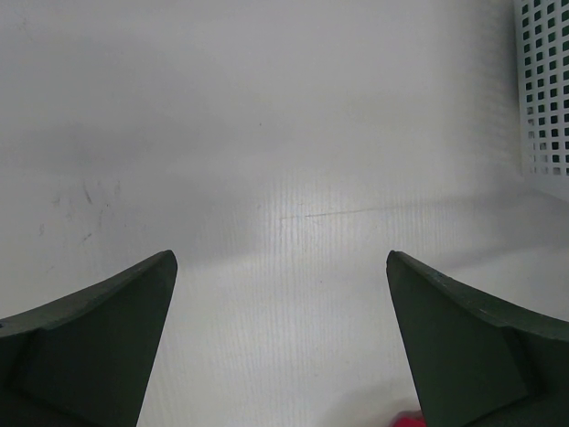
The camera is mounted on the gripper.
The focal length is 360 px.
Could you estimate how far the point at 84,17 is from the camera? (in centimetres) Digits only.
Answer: 23.7
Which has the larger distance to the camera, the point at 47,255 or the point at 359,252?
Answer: point at 359,252
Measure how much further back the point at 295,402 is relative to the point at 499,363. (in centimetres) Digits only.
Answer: 23.1
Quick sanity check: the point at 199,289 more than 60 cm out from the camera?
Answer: no
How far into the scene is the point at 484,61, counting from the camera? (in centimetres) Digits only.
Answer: 31.8
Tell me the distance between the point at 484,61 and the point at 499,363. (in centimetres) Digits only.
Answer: 32.1
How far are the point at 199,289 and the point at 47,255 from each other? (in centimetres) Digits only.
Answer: 10.5
